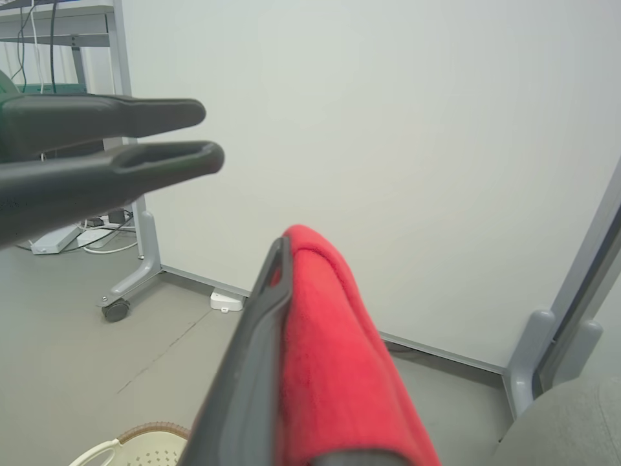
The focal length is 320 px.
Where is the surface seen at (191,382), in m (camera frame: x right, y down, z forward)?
(-0.257, 0.324, 0.670)

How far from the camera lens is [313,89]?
594mm

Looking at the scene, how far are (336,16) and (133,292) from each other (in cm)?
88.6

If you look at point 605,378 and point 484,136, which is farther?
point 484,136

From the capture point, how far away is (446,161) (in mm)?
566

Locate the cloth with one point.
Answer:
(332, 349)

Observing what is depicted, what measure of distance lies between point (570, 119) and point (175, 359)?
2.896ft

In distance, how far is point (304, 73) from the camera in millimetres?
588

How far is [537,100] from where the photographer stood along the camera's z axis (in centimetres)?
48.8

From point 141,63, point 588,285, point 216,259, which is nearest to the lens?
point 588,285

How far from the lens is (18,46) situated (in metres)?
1.025

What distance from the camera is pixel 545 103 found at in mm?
486

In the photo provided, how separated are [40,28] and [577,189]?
145.1 cm

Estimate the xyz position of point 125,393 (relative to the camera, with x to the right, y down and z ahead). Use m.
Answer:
(-0.382, 0.332, 0.629)

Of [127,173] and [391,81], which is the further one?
[391,81]

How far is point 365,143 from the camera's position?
0.600 meters

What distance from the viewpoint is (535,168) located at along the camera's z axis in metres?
0.524

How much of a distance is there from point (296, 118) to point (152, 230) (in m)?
0.540
